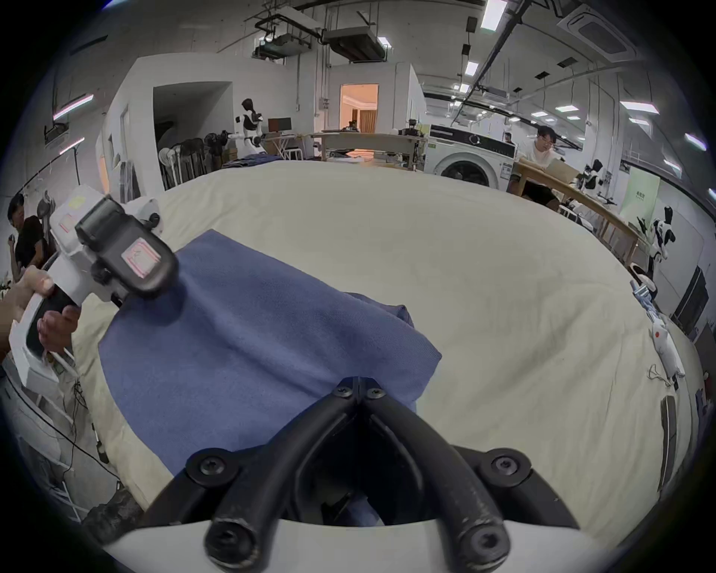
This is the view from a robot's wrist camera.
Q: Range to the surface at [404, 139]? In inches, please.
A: Roughly 47.5 in from the viewpoint.
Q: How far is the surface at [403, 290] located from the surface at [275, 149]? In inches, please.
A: I get 194.3 in.
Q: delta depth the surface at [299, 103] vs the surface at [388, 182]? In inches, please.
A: Roughly 145.3 in farther from the camera.
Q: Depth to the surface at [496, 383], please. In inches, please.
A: It's about 4.8 in away.
